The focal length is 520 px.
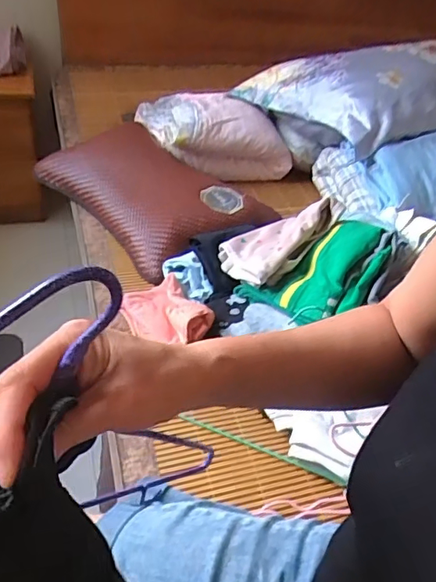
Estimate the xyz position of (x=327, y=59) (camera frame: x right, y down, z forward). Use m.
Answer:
(0.244, -0.517, 1.160)

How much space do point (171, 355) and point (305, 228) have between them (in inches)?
20.62

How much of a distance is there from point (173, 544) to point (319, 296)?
1.204ft

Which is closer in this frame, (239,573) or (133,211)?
(239,573)

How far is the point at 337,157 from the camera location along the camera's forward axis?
43.16 inches

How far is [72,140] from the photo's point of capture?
1346mm

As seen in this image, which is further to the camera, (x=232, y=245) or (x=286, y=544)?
(x=232, y=245)

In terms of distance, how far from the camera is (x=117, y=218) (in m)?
0.969

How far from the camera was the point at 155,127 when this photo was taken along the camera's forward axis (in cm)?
123.2

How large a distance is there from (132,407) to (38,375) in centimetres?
5.2

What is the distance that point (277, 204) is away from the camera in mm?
1159

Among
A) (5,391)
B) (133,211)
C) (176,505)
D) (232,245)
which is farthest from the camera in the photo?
(133,211)

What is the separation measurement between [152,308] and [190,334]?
0.308 ft

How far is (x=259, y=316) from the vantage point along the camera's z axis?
77.5 cm

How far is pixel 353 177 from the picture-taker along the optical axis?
104.8 centimetres

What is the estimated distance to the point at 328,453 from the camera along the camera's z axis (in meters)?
0.609

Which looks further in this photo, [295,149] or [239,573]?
[295,149]

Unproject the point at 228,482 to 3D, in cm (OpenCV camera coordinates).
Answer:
(1.3, 23.8, 64.6)

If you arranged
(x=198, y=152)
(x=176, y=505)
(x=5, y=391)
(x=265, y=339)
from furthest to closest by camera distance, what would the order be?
(x=198, y=152)
(x=176, y=505)
(x=265, y=339)
(x=5, y=391)

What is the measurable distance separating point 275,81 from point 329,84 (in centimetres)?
17.8

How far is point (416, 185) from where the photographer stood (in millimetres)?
946

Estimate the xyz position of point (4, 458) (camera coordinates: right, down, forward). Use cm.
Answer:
(-9.2, 7.2, 22.2)

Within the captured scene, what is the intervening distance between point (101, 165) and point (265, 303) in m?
0.503
